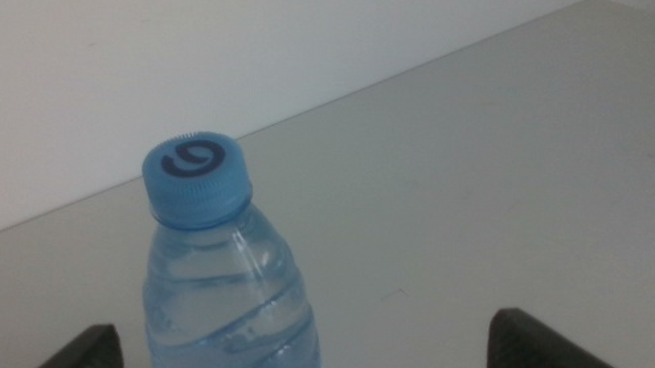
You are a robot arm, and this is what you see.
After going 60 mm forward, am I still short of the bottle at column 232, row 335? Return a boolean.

true

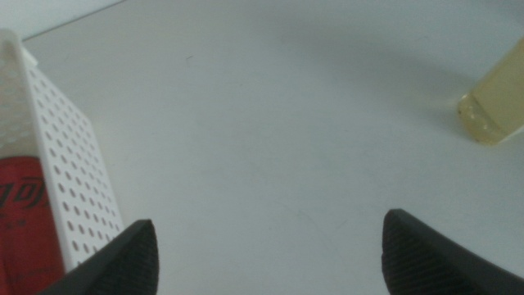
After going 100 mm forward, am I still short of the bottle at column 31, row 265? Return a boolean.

true

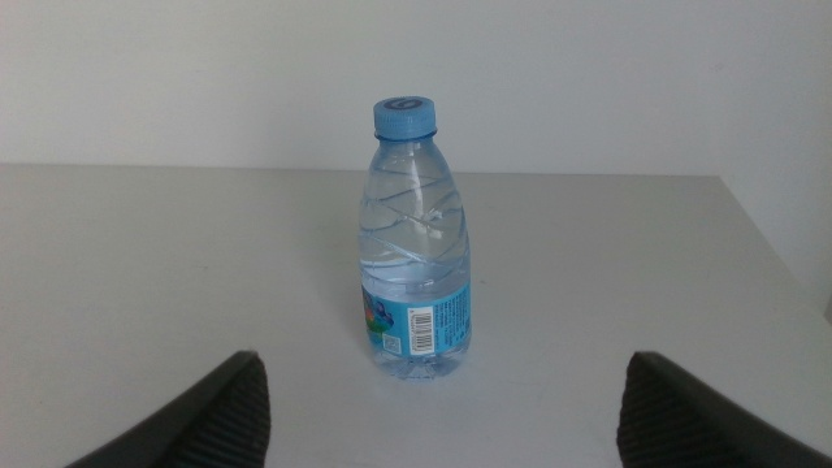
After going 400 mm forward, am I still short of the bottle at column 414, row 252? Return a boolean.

false

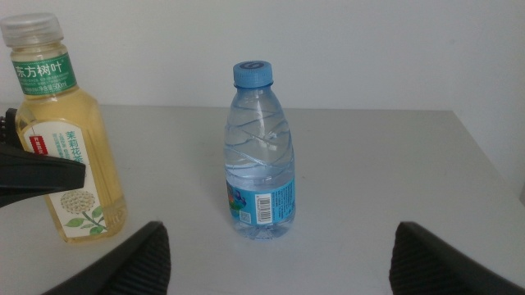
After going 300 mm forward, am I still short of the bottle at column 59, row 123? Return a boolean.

false

